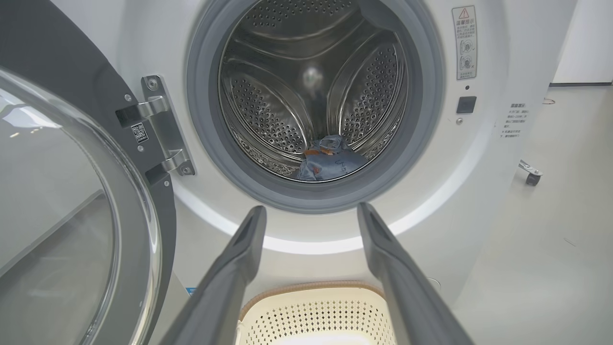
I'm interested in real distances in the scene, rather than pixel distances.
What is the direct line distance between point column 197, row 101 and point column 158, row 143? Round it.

roughly 7 cm

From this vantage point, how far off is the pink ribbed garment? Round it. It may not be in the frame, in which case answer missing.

missing

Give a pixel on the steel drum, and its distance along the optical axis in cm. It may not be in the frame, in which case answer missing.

column 267, row 109, 66 cm

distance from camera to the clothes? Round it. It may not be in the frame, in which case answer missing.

It's roughly 49 cm from the lens.

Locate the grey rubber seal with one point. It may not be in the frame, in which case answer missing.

column 204, row 124

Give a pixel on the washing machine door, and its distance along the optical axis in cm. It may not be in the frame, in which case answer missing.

column 58, row 201, 18 cm

